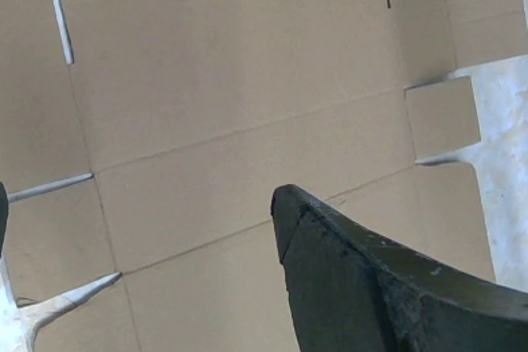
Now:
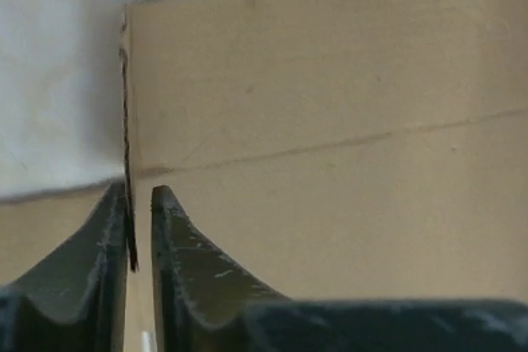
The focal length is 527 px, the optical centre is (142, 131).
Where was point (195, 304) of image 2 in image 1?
on the gripper
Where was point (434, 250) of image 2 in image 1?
[305, 20]
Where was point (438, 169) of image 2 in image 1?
out of view
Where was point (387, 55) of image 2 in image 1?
out of view
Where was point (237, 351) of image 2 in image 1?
on the gripper
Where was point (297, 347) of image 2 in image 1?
on the gripper
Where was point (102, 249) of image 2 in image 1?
on the gripper
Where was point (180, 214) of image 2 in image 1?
on the gripper
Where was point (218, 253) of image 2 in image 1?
on the gripper
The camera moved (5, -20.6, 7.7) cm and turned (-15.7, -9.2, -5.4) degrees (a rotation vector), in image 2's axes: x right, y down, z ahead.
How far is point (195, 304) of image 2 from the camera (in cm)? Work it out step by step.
Same point in image 1: it moves with the camera, so can't triangulate
Depth ≈ 7.0 cm
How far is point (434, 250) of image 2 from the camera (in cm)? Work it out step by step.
Same point in image 1: (305, 20)
Lens distortion: small
Corrected for the turn = (305, 20) rotated by (15.7, 9.2, 5.4) degrees = (446, -135)
Disparity in y = -135 − 250 = -385 px
Pixels from centre = -135 − 131 = -266 px
Depth = (focal length × move down − pixels from centre × move ahead) ÷ disparity = (527 × (-20.6) − (-266) × 7.7) ÷ (-385) = (-10856.2 − (-2048.2)) ÷ (-385) = -8808 ÷ (-385) = 22.9 cm
